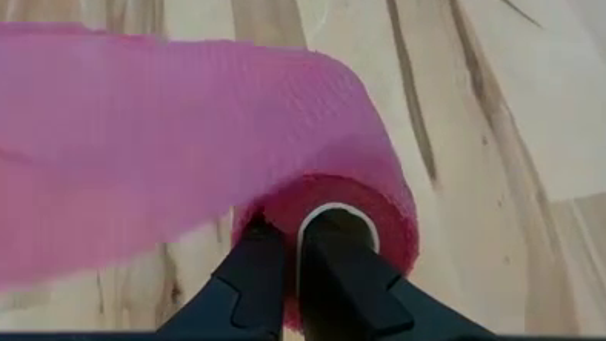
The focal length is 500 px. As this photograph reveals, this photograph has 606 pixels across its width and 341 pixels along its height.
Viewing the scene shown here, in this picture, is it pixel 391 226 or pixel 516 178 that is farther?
pixel 516 178

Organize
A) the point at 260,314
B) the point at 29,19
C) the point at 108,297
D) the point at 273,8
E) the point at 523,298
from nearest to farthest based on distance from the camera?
the point at 260,314, the point at 523,298, the point at 108,297, the point at 273,8, the point at 29,19

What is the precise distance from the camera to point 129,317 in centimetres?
26.3

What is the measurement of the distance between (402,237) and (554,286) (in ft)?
0.476

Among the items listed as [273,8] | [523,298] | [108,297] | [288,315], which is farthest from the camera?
[273,8]

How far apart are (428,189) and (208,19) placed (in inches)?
7.75

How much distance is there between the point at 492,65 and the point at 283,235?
0.698 feet

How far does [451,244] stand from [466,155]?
4.5cm

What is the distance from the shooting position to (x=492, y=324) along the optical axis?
0.717 feet

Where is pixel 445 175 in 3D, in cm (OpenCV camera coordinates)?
(6.7, 0.2, 25.1)

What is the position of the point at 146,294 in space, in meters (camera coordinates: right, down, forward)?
(-0.086, 0.068, 0.267)

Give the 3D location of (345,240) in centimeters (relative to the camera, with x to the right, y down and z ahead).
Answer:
(0.7, 1.2, 9.0)

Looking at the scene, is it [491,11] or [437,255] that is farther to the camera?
[491,11]

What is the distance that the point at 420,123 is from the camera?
26.6 cm

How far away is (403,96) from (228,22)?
0.450 feet

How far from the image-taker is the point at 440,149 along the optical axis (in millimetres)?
257

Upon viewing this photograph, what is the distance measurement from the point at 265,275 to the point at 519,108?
216mm

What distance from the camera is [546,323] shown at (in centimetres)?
21.4

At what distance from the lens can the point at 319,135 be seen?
11.3 cm

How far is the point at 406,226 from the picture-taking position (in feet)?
0.340

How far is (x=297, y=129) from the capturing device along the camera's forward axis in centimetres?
11.6

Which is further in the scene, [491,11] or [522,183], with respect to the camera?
[491,11]

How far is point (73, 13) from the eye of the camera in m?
0.397
